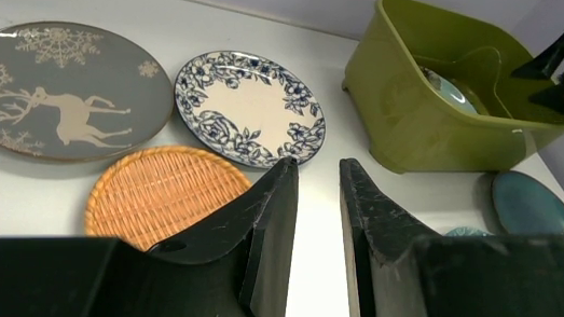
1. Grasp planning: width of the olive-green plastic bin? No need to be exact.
14 inches
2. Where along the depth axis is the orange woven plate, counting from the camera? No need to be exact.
17 inches
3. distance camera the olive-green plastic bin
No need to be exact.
23 inches
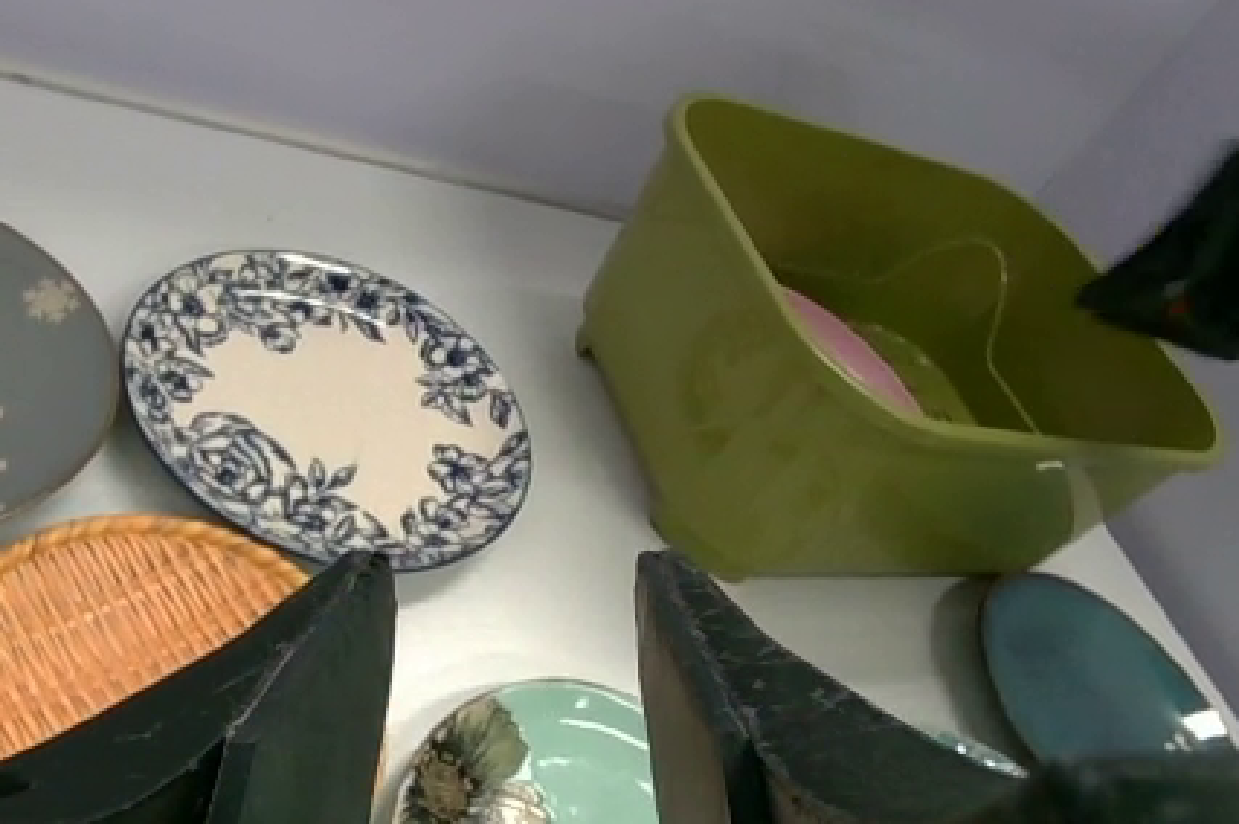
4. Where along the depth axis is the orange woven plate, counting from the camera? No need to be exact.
18 inches
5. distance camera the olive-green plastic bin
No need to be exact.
23 inches
